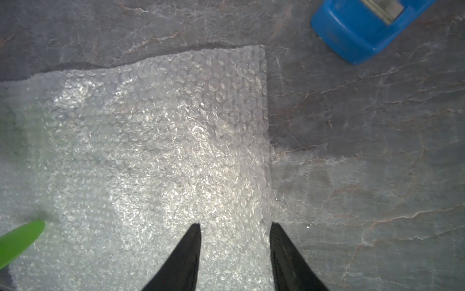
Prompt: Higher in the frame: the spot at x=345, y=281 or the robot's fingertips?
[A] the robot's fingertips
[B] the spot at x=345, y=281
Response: A

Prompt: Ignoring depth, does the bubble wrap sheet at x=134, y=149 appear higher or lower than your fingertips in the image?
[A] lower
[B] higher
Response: B

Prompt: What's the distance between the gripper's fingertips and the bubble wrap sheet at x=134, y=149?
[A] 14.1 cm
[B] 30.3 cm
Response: A

